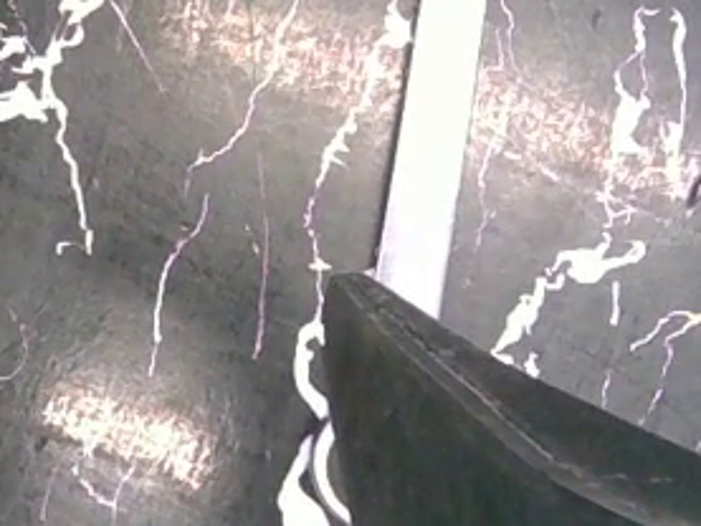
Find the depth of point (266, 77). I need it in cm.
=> 31.0 cm
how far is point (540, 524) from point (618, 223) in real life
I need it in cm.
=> 24.2 cm
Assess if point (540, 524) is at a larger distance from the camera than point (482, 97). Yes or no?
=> no
